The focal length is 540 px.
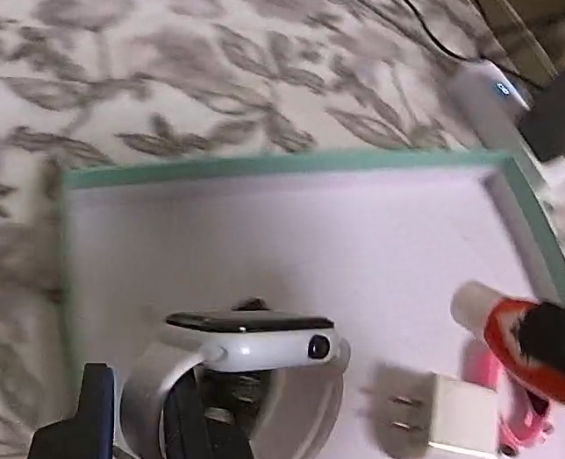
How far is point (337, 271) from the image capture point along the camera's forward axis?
28.7cm

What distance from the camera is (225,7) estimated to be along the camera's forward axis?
1.252ft

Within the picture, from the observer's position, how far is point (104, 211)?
25.6 cm

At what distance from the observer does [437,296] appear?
11.96 inches

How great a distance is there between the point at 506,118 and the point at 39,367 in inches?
14.07

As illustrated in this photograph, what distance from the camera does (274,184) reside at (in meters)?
0.29

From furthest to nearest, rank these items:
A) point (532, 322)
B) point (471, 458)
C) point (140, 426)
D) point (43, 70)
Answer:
point (43, 70)
point (471, 458)
point (532, 322)
point (140, 426)

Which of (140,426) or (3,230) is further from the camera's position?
(3,230)

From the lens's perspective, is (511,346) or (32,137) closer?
(511,346)

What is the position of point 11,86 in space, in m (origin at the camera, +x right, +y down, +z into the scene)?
(-0.154, -0.087, 0.279)

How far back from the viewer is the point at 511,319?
17.5cm

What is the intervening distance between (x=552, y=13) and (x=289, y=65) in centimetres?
55.4

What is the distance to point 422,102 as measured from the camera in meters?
0.40

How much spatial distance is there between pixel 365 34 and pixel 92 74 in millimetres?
229

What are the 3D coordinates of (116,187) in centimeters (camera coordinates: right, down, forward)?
(-7.9, -2.1, 24.8)

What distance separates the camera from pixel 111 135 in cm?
28.6

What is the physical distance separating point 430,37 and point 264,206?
273 millimetres

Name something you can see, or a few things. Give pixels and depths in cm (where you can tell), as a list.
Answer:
- teal-rimmed tray (564, 253)
- smartwatch (251, 340): 11.3 cm
